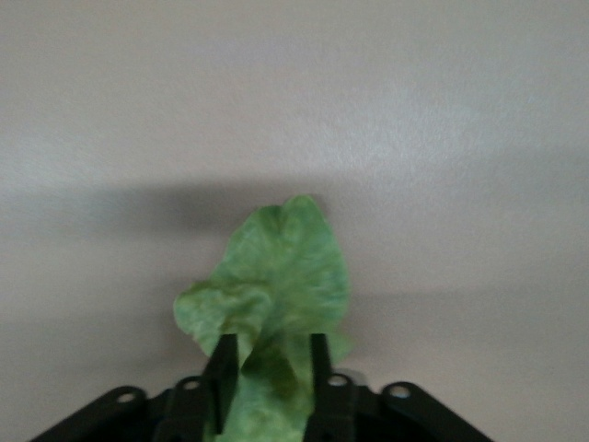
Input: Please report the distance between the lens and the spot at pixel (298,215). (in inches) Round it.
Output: Maybe 7 in.
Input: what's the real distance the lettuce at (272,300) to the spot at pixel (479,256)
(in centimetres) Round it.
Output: Looks like 12 cm.
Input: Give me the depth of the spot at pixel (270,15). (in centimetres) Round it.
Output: The camera is 19 cm from the spot at pixel (270,15).
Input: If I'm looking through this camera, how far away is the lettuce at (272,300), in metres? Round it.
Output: Maybe 0.17 m.
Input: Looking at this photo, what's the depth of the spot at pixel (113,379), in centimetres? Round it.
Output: The depth is 21 cm.
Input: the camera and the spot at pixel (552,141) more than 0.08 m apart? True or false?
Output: true
